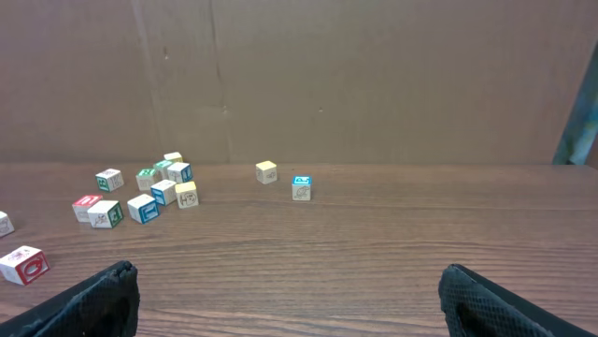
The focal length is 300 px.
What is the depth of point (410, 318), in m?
0.289
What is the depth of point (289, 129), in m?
0.616
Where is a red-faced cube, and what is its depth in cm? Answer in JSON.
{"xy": [23, 265], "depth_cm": 34.2}
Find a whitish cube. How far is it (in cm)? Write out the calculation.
Location: (144, 211)
Edges: (137, 196), (149, 220)
Size in the image = √((149 − 137)² + (220 − 196)²) = 27 px
Actual size ≈ 4.1 cm
Distance from the camera = focal length × actual size / size in the image = 300 × 4.1 / 27 = 45.6 cm
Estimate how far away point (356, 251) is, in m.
0.380
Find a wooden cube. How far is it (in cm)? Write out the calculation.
Location: (105, 213)
Edges: (105, 200), (105, 227)
Size in the image = 227 − 200 = 27 px
Actual size ≈ 4.0 cm
Distance from the camera = focal length × actual size / size in the image = 300 × 4.0 / 27 = 44.4 cm
